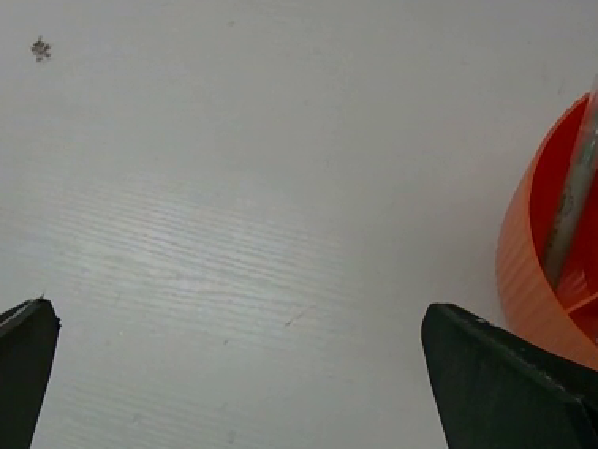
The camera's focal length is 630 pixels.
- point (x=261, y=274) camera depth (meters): 0.35
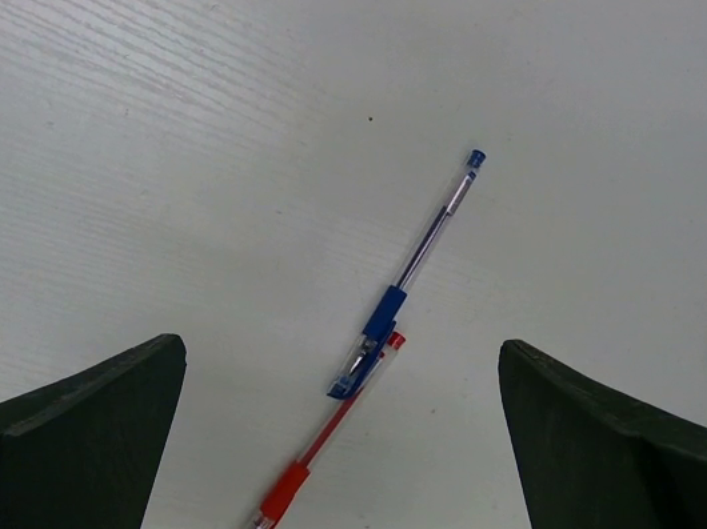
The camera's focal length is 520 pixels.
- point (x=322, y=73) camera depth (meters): 0.25
